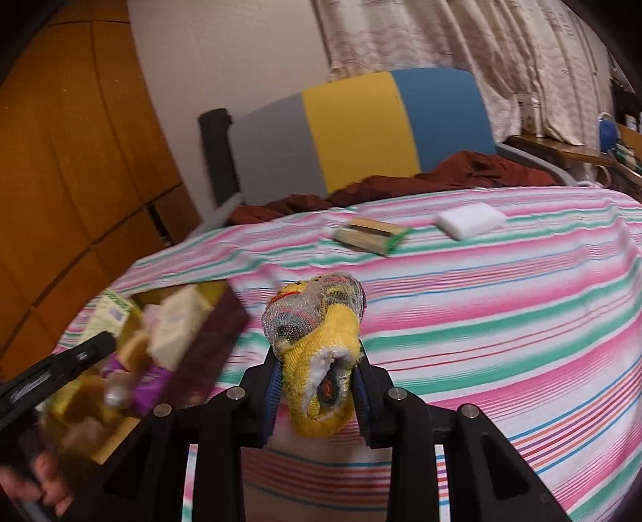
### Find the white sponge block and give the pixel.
(472, 219)

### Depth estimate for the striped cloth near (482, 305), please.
18.3 centimetres

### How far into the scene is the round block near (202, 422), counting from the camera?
There isn't a round block in this view.

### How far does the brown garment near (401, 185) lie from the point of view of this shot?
43.8 centimetres

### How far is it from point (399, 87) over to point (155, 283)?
104.6 centimetres

